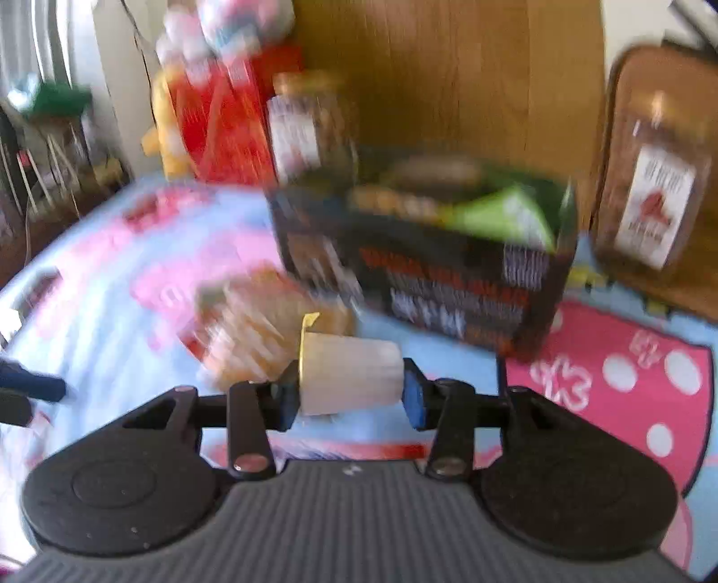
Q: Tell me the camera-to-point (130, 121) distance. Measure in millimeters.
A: 605mm
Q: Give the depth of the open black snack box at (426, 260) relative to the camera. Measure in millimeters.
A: 179mm
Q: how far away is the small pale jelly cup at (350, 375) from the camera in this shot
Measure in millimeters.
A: 114mm
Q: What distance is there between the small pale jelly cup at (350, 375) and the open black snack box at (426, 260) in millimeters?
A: 89mm
